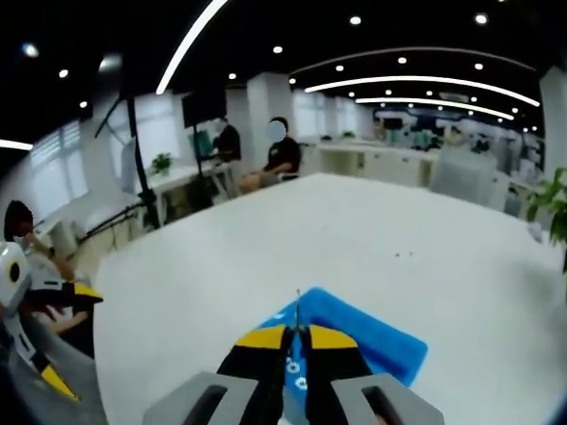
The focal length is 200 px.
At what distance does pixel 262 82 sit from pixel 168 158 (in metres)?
1.939

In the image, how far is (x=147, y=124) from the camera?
9.489 feet

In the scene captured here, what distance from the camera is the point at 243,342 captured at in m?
0.077

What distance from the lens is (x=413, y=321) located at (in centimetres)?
22.3

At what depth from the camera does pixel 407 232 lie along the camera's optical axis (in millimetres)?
455

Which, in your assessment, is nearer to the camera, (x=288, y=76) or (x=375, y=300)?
(x=375, y=300)

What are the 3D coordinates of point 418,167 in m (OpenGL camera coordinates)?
(1.449, 0.519, -1.842)

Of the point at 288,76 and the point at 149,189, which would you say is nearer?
the point at 149,189

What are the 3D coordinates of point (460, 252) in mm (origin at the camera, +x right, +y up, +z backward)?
(407, -87, -334)

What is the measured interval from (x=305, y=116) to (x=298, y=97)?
0.481 meters

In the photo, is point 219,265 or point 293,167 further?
point 293,167

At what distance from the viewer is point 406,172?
6.441ft

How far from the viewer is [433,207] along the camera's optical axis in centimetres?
58.1

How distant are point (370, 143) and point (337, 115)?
166.6 cm

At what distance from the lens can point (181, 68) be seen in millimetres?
2539

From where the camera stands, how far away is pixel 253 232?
55.0 cm

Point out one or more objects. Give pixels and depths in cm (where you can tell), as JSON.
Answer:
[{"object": "container", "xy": [369, 342], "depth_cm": 19.7}, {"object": "tweezers", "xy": [296, 311]}]

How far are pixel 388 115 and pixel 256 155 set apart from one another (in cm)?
358.0
